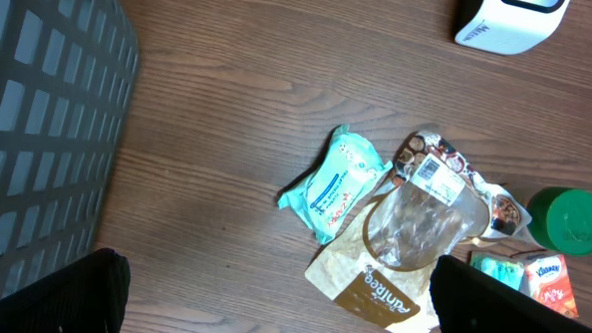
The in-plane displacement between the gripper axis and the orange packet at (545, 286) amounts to 31.1 cm right and 22.8 cm down.
